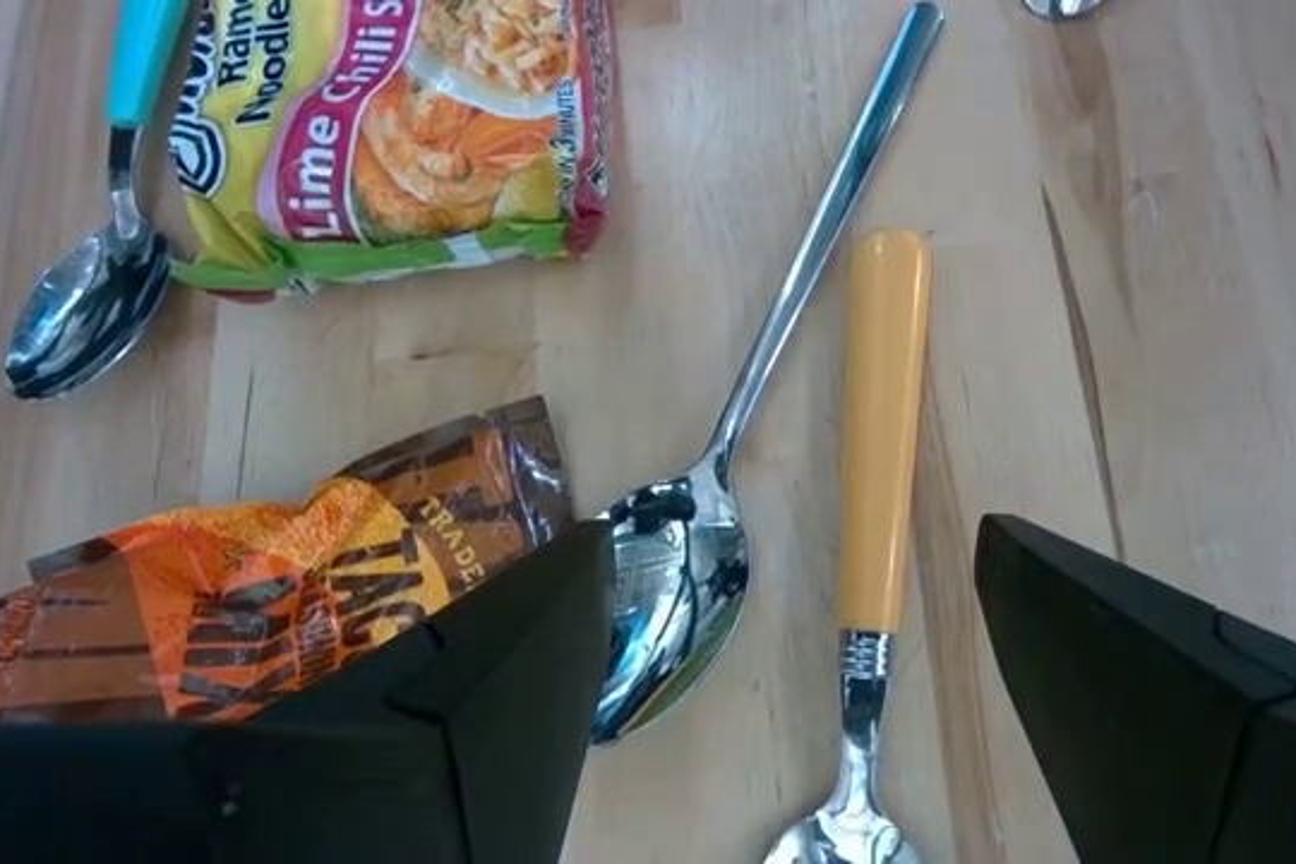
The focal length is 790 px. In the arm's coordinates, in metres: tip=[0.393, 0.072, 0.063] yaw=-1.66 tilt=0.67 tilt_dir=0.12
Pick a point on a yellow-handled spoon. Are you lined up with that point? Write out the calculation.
Yellow-handled spoon: at (870, 517)
Going straight down, the gripper lands at: (837, 599)
Offset right in the image ≈ 0.007 m
Offset up in the image ≈ 0.018 m
Image right, in the arm's axes = (cos(yaw), sin(yaw)) = (cos(-1.66), sin(-1.66)) = (-0.089, -0.996)
Image up, in the arm's axes = (-sin(yaw), cos(yaw)) = (0.996, -0.089)
Move = offset right * image right + offset up * image up = 0.007 * (-0.089, -0.996) + 0.018 * (0.996, -0.089) = (0.017, -0.009) m
Target = tip + move = (0.393, 0.072) + (0.017, -0.009) = (0.410, 0.063) m
Length of the move = sqrt(0.017^2 + (-0.009)^2) = 0.019 m
Lined up (within 0.02 m)? 0.019 < 0.02, so yes
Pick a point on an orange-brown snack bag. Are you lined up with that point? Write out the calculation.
Orange-brown snack bag: at (241, 596)
Going straight down, the gripper lands at: (837, 599)
Offset right in the image ≈ -0.135 m
Offset up in the image ≈ 0.000 m
Image right, in the arm's axes = (cos(yaw), sin(yaw)) = (cos(-1.66), sin(-1.66)) = (-0.089, -0.996)
Image up, in the arm's axes = (-sin(yaw), cos(yaw)) = (0.996, -0.089)
Move = offset right * image right + offset up * image up = -0.135 * (-0.089, -0.996) + 0.000 * (0.996, -0.089) = (0.012, 0.134) m
Target = tip + move = (0.393, 0.072) + (0.012, 0.134) = (0.405, 0.206) m
Length of the move = sqrt(0.012^2 + 0.134^2) = 0.135 m
Lined up (within 0.02 m)? 0.135 >= 0.02, so no
